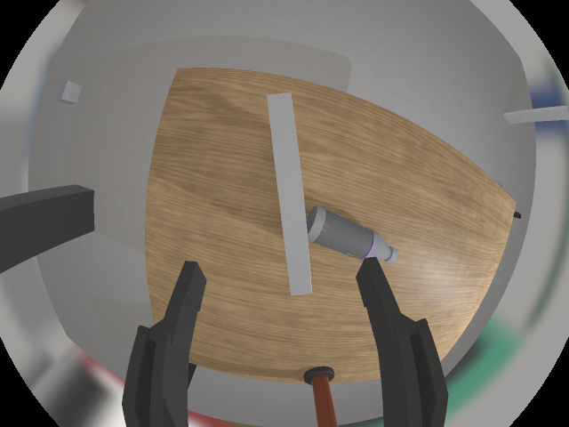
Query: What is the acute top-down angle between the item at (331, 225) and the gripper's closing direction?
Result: Approx. 23°
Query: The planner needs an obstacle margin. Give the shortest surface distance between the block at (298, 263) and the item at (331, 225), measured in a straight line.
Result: Approx. 0.6 cm
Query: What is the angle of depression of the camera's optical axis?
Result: Approx. 79°
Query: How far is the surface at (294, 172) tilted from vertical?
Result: Approx. 90°
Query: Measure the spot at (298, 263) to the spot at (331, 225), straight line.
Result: Approx. 12.6 cm
